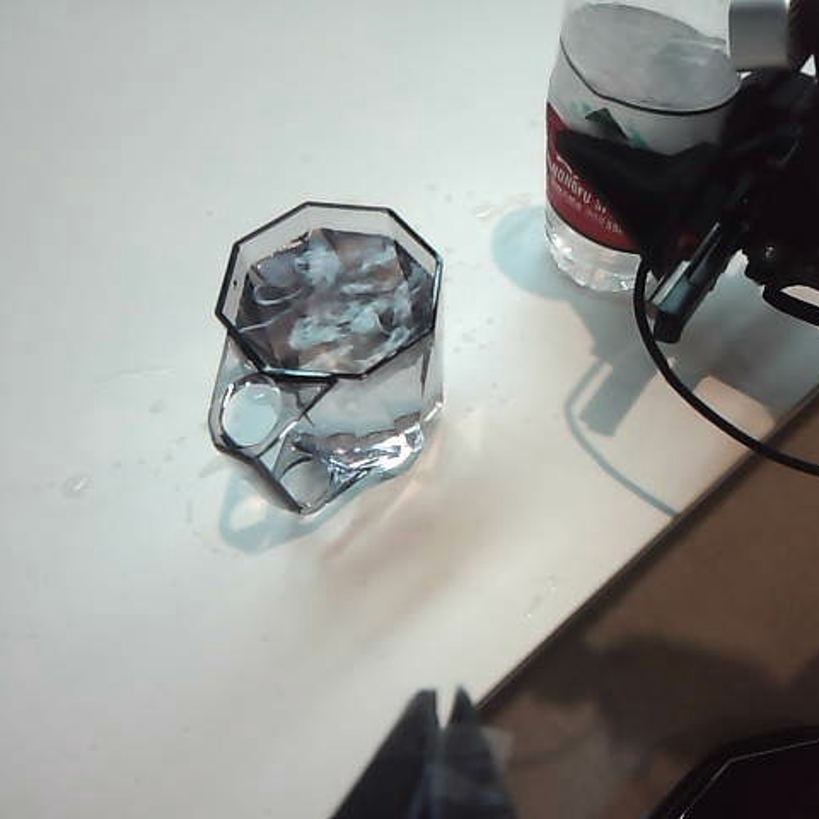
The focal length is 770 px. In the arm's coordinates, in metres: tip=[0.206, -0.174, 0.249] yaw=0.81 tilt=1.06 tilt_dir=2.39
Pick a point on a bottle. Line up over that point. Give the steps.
Bottle: pixel (645, 77)
Where the gripper would land: below the picture
Offset right in the picture ≈ 0.053 m
Offset up in the picture ≈ 0.247 m
Picture right, in the arm's axes = (cos(yaw), sin(yaw)) = (cos(0.81), sin(0.81)) = (0.689, 0.724)
Picture up, in the arm's axes = (-sin(yaw), cos(yaw)) = (-0.724, 0.689)
Move = offset right × picture right + offset up × picture up = 0.053 × (0.689, 0.724) + 0.247 × (-0.724, 0.689) = (-0.142, 0.209) m
Target = tip + move = (0.206, -0.174) + (-0.142, 0.209) = (0.064, 0.035) m
Distance to move = √((-0.142)² + 0.209²) = 0.253 m
Lined up already (within 0.02 m)? 0.253 ≥ 0.02, so no
